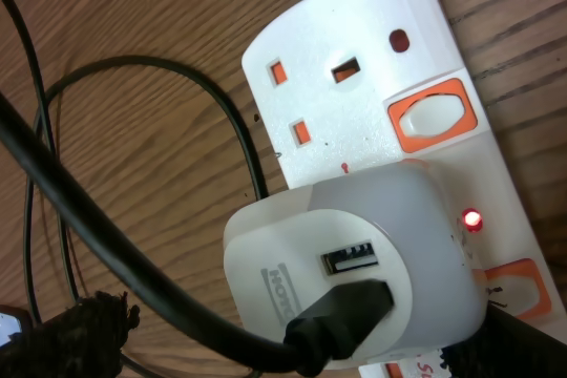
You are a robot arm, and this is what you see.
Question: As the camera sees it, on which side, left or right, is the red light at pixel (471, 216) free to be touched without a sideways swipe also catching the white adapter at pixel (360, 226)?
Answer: right

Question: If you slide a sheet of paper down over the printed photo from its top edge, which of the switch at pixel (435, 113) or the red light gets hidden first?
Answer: the switch

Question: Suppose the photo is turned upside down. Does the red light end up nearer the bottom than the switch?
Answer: no

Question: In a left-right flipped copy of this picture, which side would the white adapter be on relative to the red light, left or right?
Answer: right

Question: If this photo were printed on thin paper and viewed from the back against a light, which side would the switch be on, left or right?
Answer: left

